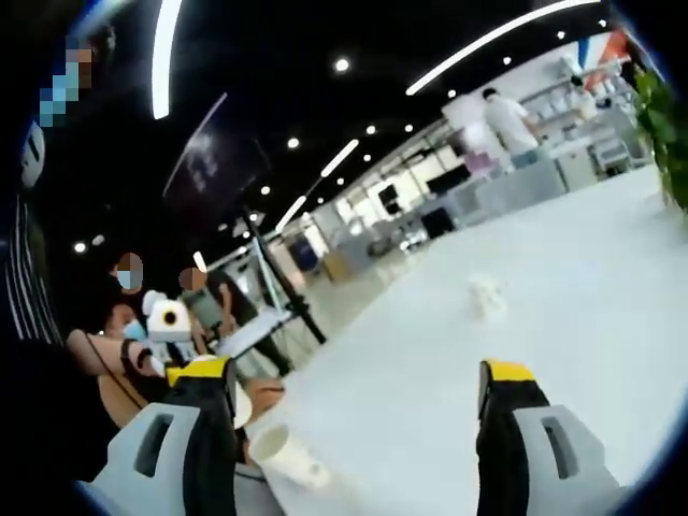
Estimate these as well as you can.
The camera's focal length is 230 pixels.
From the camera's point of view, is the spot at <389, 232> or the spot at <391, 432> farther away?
spot at <389, 232>
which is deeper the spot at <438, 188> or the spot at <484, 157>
spot at <438, 188>
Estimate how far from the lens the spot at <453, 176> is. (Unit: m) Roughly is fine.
4.5
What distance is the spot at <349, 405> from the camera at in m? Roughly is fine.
0.4
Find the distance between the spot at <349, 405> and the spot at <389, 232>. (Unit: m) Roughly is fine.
5.1
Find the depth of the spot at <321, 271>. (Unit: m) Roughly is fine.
5.3
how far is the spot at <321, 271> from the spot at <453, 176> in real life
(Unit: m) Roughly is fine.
3.7
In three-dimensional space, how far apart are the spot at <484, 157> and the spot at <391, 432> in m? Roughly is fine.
3.1
